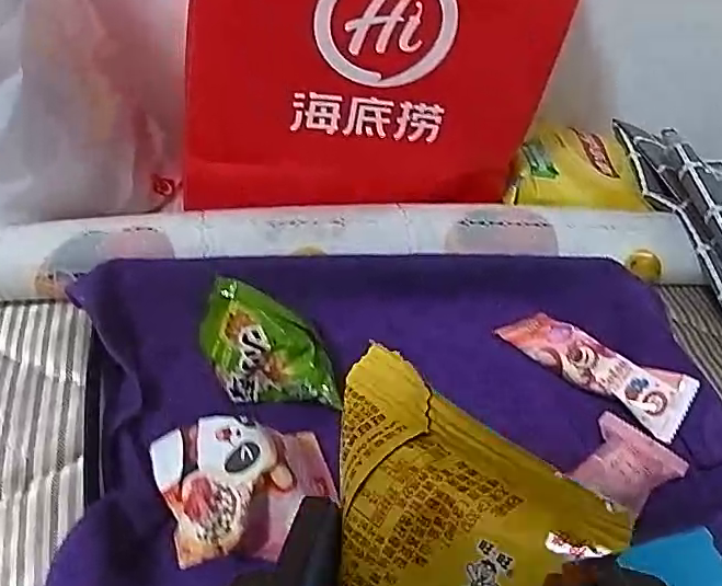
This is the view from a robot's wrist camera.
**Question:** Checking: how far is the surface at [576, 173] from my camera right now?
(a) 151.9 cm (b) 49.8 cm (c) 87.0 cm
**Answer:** (b)

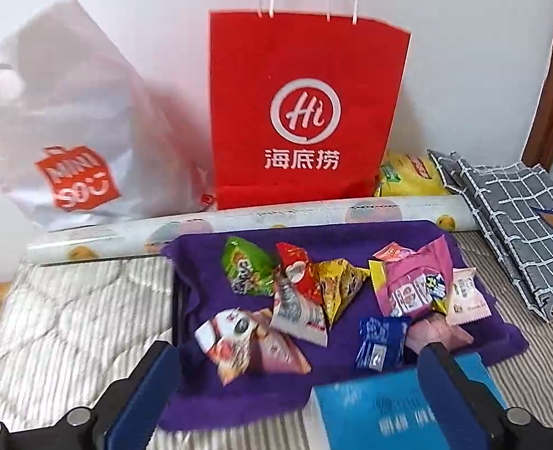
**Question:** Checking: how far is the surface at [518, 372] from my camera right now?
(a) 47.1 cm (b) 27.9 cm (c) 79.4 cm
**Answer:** (b)

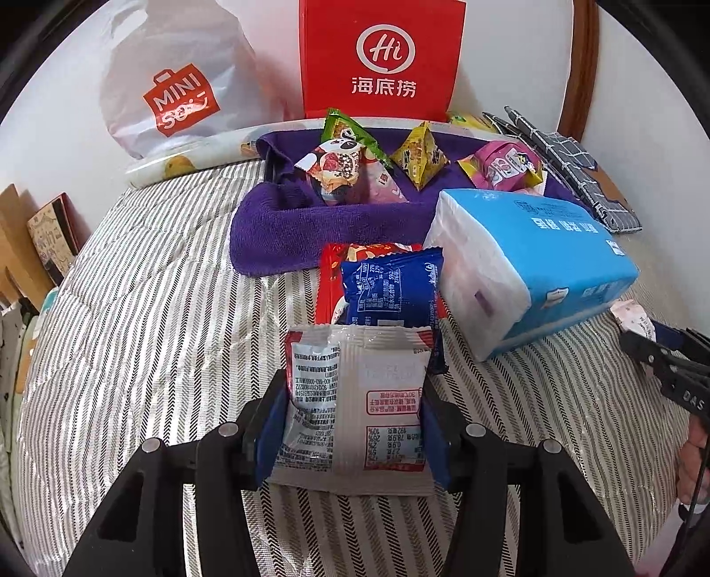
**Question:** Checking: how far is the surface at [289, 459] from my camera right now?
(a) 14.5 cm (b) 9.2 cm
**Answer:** (b)

